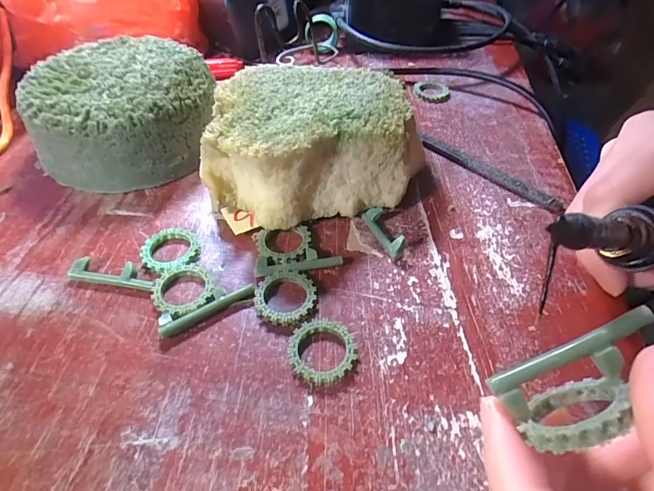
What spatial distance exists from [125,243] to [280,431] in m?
0.121

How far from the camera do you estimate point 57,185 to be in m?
0.224

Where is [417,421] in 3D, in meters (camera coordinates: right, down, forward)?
(0.032, 0.062, 0.139)

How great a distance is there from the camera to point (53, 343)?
0.529ft

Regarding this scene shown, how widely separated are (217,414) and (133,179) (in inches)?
5.44

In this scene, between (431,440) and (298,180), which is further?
(298,180)

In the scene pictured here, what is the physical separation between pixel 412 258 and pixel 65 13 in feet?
0.865

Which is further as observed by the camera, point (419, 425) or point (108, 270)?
point (108, 270)

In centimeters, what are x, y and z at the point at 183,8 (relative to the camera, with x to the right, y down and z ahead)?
(-11.2, -18.5, 30.4)

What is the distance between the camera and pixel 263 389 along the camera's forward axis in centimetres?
14.8

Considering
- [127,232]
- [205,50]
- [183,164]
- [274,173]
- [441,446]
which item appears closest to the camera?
[441,446]

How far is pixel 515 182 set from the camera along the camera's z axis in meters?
0.218

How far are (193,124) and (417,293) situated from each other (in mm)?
154

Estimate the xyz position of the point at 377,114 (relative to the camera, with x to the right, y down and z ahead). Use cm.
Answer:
(2.5, -6.5, 19.0)

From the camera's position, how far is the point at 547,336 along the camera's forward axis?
6.23 inches

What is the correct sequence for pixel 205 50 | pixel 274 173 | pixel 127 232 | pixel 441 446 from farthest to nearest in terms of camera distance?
pixel 205 50, pixel 127 232, pixel 274 173, pixel 441 446

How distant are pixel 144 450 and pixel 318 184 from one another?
0.410 feet

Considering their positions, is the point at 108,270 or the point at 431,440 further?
the point at 108,270

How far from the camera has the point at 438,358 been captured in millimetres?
154

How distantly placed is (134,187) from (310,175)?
105 millimetres

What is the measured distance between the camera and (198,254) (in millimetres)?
189

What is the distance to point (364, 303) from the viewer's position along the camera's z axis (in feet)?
0.563

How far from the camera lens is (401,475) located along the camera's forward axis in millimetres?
128
